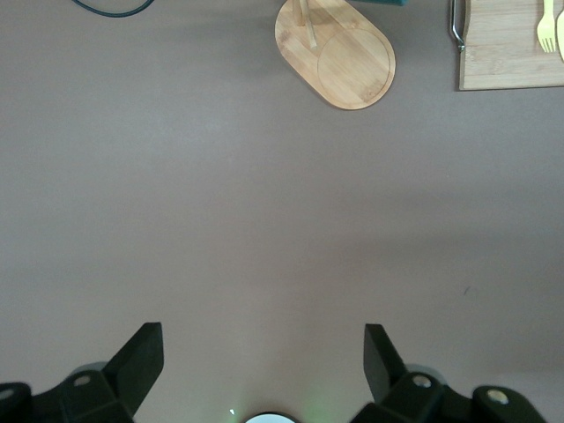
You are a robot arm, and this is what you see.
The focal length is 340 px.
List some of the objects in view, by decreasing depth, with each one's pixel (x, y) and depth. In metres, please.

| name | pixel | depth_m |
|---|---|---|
| wooden oval tray | [352, 64] | 0.564 |
| wooden cutting board | [502, 50] | 0.545 |
| yellow fork | [545, 28] | 0.533 |

